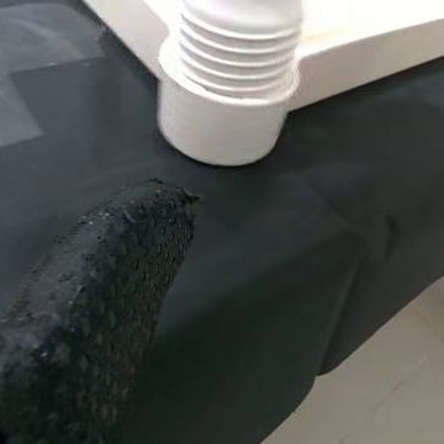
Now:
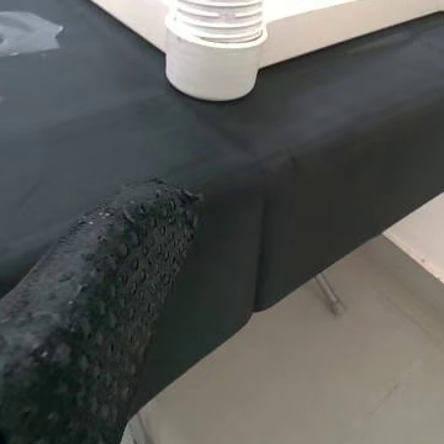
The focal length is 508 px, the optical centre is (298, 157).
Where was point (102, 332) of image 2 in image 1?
on the gripper
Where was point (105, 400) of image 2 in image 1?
on the gripper
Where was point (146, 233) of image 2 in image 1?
on the gripper
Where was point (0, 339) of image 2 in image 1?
on the gripper
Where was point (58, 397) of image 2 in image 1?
on the gripper
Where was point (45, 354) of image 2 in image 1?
on the gripper
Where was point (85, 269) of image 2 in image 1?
on the gripper
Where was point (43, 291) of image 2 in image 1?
on the gripper
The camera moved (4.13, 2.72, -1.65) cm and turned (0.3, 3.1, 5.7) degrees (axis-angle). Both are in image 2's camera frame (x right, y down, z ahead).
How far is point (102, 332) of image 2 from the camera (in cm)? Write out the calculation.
In image 1: it moves with the camera, so can't triangulate
Depth ≈ 6.4 cm
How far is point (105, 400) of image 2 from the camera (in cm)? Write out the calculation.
In image 1: it moves with the camera, so can't triangulate
Depth ≈ 6.4 cm
